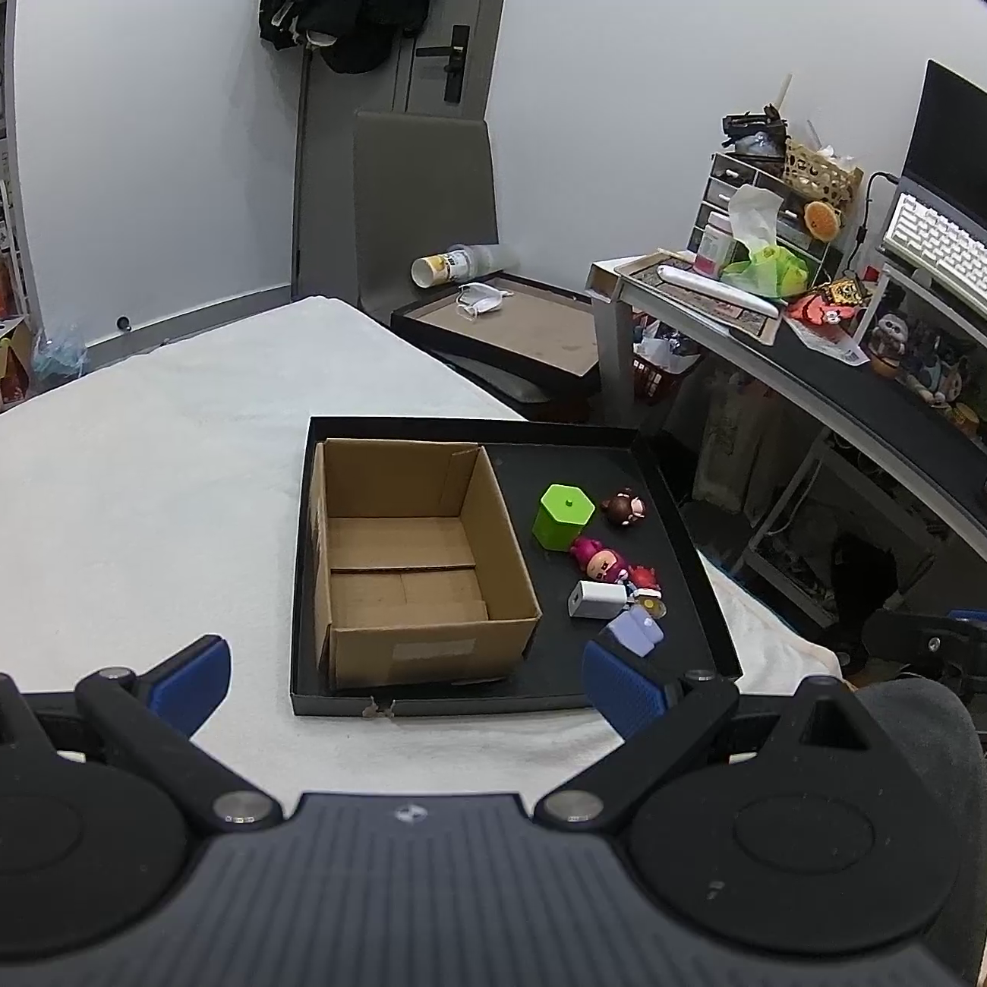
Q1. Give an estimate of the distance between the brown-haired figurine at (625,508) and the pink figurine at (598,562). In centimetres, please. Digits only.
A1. 9.4

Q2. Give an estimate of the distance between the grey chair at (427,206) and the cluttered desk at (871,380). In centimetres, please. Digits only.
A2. 87.6

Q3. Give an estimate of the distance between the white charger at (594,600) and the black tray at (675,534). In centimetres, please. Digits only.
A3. 17.1

